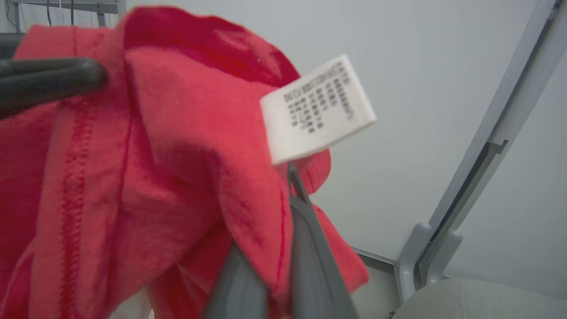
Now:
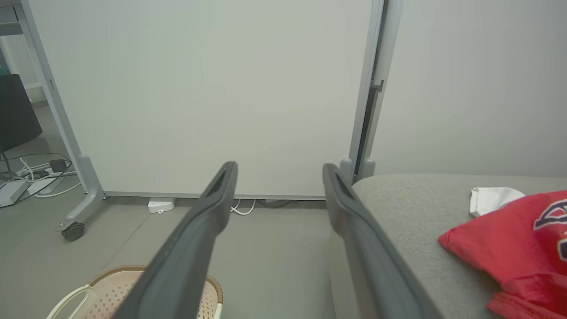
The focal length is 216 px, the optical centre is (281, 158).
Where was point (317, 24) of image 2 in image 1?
[435, 54]
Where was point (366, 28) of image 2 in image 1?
[502, 69]
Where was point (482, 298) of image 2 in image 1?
out of view
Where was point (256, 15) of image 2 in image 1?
[357, 32]
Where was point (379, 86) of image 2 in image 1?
[499, 146]
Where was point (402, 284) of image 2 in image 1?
on the gripper
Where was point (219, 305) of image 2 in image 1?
out of view
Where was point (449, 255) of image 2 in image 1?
out of view
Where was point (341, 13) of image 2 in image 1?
[472, 45]
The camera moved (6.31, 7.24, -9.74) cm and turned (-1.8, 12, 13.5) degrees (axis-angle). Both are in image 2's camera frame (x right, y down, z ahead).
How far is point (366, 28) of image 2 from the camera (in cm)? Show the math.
Same point in image 1: (502, 69)
Lens distortion: too large to triangulate
Depth by eye ≈ 56.4 cm
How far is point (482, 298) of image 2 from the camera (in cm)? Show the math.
Same point in image 1: out of view, so can't triangulate
Depth by eye ≈ 20.4 cm
